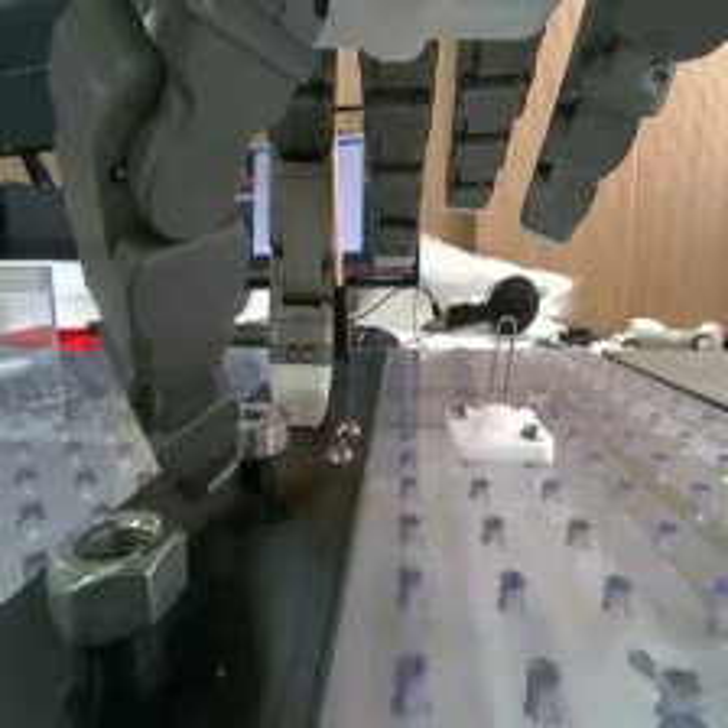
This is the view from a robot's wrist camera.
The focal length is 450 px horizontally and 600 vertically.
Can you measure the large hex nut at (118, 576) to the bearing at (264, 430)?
The vector from the large hex nut at (118, 576) to the bearing at (264, 430) has a length of 68 millimeters.
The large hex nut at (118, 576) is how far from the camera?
From the viewpoint of this photo, the large hex nut at (118, 576) is 65 millimeters away.
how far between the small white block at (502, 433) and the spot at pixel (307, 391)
The straight-line distance between the small white block at (502, 433) and the spot at pixel (307, 391) is 80 millimeters.
